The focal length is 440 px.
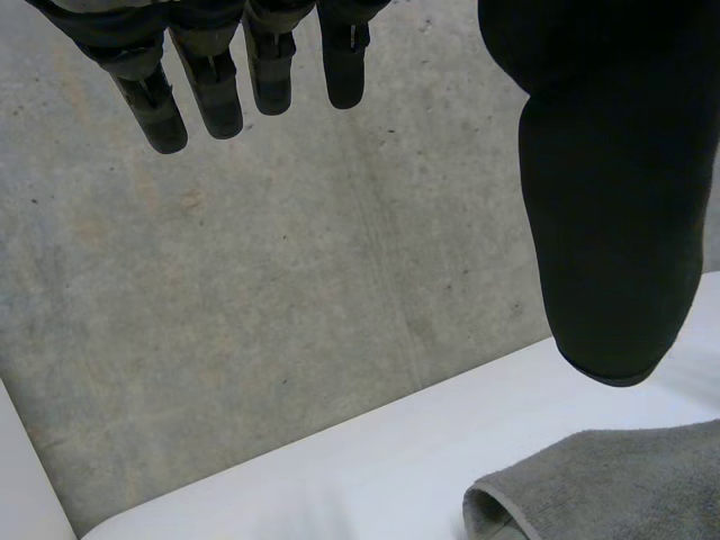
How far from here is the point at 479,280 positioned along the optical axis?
76.4 cm

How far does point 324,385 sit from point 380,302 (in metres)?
0.164

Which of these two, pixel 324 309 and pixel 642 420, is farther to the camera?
pixel 324 309

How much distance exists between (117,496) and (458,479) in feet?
1.686

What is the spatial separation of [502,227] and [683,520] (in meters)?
0.505

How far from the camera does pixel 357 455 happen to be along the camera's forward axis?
624 millimetres

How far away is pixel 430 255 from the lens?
2.425 feet

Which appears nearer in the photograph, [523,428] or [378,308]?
[523,428]

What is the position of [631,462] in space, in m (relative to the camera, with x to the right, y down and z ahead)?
(0.238, 0.166, 0.384)

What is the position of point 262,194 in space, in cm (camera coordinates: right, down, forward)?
(-14.9, -12.1, 66.9)

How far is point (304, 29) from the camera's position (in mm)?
662

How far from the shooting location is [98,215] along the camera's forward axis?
0.622 m

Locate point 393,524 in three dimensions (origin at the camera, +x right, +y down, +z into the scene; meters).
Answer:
(0.035, 0.276, 0.482)

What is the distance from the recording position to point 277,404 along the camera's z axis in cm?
70.4

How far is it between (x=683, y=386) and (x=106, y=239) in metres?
0.808

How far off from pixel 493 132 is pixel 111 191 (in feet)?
1.976

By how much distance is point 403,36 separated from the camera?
2.278 ft

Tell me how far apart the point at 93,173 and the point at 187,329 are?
0.839 ft

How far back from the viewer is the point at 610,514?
34.3cm

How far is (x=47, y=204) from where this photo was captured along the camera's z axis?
1.992 ft

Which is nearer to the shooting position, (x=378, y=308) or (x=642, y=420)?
(x=642, y=420)
